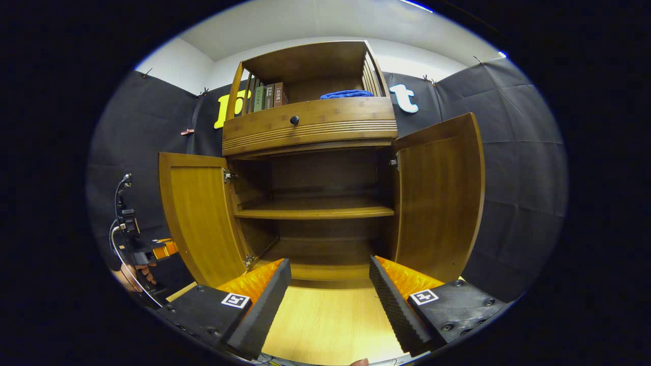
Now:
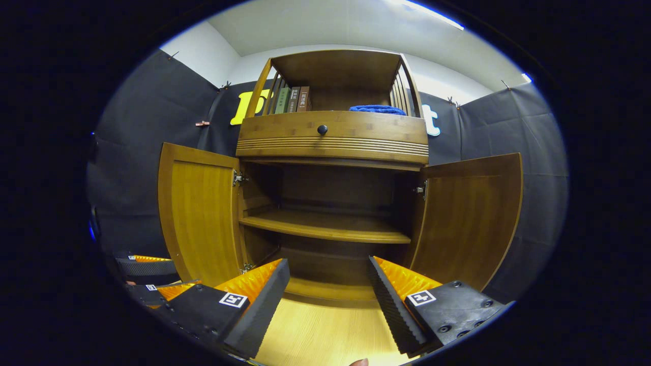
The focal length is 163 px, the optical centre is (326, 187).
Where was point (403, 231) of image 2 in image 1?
[386, 204]
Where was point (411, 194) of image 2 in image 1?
[388, 168]
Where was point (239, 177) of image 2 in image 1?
[228, 174]
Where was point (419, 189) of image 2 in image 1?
[392, 161]
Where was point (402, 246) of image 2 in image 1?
[387, 219]
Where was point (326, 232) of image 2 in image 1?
[314, 212]
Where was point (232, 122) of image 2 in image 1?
[215, 125]
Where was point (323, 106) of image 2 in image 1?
[299, 98]
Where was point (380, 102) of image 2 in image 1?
[352, 87]
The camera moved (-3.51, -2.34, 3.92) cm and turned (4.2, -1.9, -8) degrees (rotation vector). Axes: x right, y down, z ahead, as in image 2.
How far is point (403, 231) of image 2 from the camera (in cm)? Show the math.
In image 1: (386, 204)
Lens distortion: too large to triangulate
Estimated depth ≈ 45.0 cm
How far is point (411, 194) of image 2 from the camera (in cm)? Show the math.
In image 1: (388, 168)
Lens distortion: too large to triangulate
Estimated depth ≈ 43.2 cm
